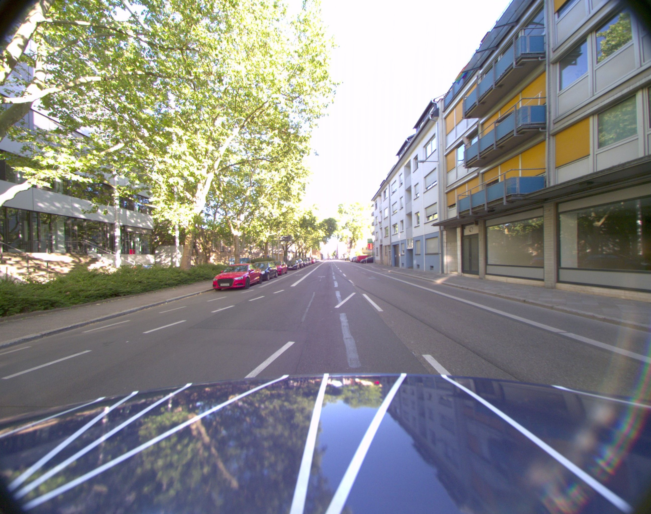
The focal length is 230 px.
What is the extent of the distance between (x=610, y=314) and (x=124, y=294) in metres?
16.3

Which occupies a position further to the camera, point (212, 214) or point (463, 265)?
point (212, 214)

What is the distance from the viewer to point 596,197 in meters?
7.48

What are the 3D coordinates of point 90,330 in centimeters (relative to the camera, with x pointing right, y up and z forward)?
(-643, -193, 621)

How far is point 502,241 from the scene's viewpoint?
12.8 meters

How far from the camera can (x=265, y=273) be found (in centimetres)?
1681

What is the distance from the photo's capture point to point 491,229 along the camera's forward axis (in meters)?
12.8

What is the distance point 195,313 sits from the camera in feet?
25.0

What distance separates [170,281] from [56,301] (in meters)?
5.19

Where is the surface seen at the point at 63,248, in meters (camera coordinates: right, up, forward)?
(-22.26, 0.92, 19.30)

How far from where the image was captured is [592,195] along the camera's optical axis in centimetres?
749

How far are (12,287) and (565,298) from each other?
727 inches

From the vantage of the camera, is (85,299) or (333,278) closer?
(85,299)

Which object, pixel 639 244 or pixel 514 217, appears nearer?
pixel 514 217

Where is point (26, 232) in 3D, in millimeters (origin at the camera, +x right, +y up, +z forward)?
(-22301, 2026, 16961)

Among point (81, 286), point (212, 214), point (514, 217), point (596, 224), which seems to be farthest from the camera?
point (212, 214)

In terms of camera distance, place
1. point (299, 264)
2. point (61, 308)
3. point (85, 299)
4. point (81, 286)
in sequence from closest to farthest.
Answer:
point (61, 308) → point (85, 299) → point (81, 286) → point (299, 264)

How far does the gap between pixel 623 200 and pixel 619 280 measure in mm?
2391

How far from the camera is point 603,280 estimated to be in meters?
7.36

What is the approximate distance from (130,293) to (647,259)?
2941cm

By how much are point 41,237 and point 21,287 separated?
15.2 meters

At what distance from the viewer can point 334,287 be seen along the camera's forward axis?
12584mm

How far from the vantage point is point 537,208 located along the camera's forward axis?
31.2 ft
